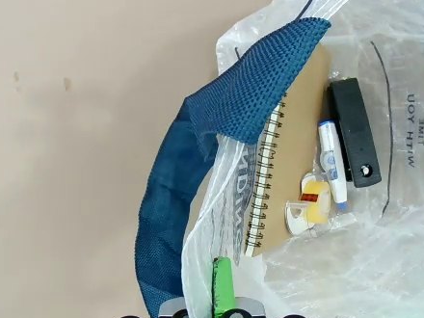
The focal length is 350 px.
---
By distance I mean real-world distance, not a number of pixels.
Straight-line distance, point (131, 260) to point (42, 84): 21 centimeters.
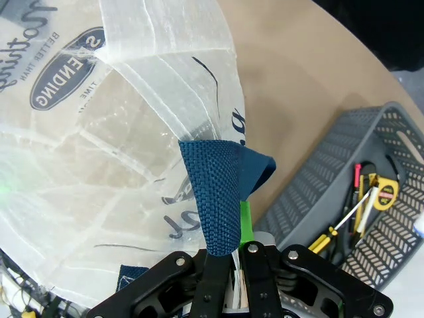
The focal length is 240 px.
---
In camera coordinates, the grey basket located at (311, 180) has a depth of 30 centimeters.
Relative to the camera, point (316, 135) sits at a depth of 36 centimeters.
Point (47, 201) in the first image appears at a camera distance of 34 centimeters.
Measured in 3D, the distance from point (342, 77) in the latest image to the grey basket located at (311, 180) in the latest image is 19 centimeters.
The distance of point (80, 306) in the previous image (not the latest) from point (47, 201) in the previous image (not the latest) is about 13 centimeters.
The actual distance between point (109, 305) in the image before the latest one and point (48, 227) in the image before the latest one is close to 11 centimeters.
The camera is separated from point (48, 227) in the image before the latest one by 34 centimeters.
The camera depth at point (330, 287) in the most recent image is 8 centimeters.
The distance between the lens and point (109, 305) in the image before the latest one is 37 centimeters.
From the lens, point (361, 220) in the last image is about 37 centimeters away.
